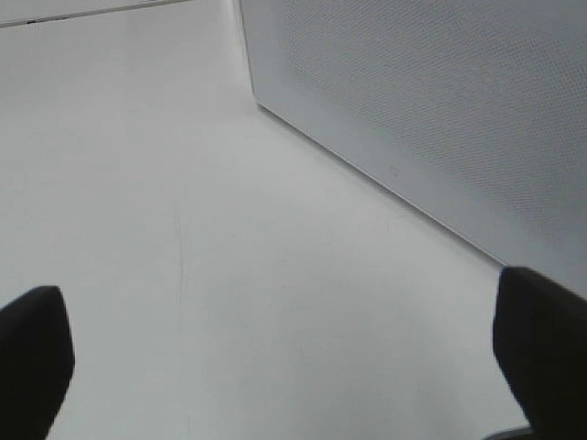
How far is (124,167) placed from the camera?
1.681 ft

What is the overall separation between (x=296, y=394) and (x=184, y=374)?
0.08 m

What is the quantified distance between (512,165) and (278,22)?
0.21m

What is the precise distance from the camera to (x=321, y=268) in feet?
1.42

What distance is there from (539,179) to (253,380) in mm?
226

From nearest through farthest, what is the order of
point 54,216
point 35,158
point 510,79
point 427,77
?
point 510,79 < point 427,77 < point 54,216 < point 35,158

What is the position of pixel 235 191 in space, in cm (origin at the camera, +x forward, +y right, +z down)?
(48.5, -5.2, -2.5)

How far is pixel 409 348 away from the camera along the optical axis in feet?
1.28

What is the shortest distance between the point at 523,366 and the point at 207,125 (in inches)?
18.19

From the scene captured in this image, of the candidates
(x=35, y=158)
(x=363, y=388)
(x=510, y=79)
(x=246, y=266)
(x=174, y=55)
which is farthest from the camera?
(x=174, y=55)

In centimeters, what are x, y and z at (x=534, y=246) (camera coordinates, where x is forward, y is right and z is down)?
(36.8, 16.0, 1.8)

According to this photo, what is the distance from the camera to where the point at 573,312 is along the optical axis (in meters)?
0.10

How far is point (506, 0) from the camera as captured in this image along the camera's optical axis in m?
0.27

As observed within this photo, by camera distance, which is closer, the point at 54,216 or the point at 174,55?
the point at 54,216

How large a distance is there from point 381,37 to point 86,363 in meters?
0.31

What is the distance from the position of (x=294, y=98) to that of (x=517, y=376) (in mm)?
394

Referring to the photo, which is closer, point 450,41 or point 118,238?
point 450,41

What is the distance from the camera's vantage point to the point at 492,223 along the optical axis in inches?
15.23

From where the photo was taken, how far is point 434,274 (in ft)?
1.38

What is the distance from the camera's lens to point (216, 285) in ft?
1.41

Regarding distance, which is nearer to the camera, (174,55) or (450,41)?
(450,41)

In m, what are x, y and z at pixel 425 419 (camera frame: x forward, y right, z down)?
(0.360, 0.084, 0.127)

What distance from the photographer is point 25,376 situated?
0.10 metres
